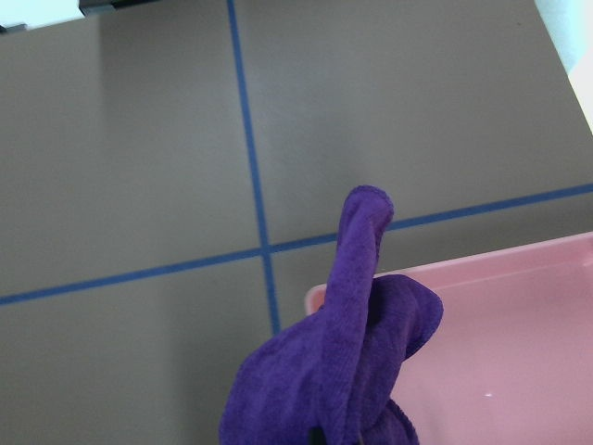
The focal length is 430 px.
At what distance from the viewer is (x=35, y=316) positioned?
1.607 feet

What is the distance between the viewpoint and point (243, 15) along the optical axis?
1.946ft

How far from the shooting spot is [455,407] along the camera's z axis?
425mm

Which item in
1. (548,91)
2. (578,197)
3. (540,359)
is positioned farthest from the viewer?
(548,91)

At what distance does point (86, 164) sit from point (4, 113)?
153mm

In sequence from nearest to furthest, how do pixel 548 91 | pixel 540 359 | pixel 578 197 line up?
pixel 540 359 → pixel 578 197 → pixel 548 91

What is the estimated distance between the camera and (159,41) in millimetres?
591

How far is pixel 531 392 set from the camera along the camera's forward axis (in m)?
0.423

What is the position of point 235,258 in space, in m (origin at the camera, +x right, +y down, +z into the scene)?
(-0.071, 0.042, 0.491)

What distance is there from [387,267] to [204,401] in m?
0.242

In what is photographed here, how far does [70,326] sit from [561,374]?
52.3 centimetres

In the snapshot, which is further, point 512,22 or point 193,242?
point 512,22

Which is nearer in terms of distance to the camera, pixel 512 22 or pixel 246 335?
pixel 246 335

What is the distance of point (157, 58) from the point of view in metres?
0.582

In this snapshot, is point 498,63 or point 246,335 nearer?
point 246,335

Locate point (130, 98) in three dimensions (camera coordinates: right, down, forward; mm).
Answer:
(-221, -162, 567)

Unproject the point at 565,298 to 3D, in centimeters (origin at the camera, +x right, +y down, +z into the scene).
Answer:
(28.0, 8.0, 44.7)

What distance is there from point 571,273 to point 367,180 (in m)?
0.238

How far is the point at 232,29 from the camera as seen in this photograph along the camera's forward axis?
58.7 centimetres

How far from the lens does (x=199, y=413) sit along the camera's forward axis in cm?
44.5

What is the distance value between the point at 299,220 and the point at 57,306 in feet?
0.967

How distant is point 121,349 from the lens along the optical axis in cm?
47.1

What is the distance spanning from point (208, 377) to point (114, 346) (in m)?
0.113
